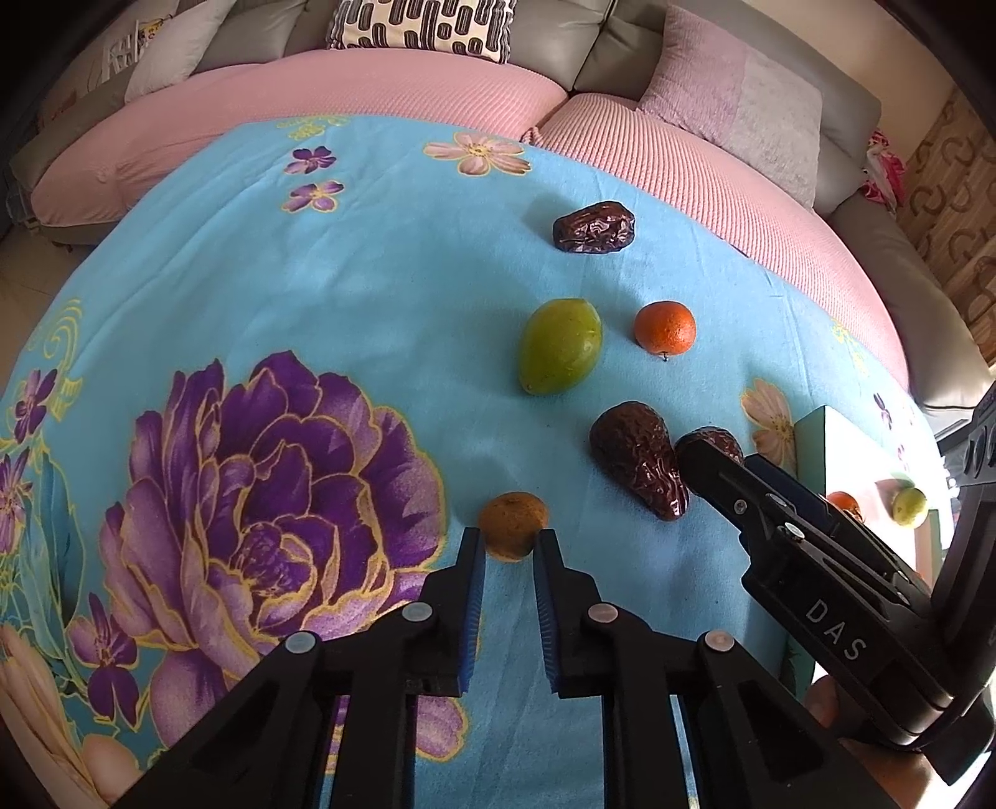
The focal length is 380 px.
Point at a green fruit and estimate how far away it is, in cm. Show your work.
Position in the image: (561, 335)
Opposite edges: (520, 346), (601, 346)
Size in pixels = 601 - 520 = 81 px
True size ~ 3.6 cm
Distance from the camera = focal length * true size / size in pixels = 380 * 3.6 / 81 = 16.9 cm
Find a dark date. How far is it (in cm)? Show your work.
Position in the image: (630, 445)
Opposite edges: (621, 485), (669, 437)
Size in pixels = sqrt((669 - 621)**2 + (485 - 437)**2) = 68 px
True size ~ 2.8 cm
Distance from the camera = focal length * true size / size in pixels = 380 * 2.8 / 68 = 15.6 cm
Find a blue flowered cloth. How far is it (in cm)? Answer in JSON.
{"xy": [267, 406], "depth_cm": 13.8}
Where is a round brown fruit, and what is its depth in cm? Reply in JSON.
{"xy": [510, 523], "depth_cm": 12.9}
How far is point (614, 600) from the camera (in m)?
0.14
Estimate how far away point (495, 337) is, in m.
0.18
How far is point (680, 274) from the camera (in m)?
0.24
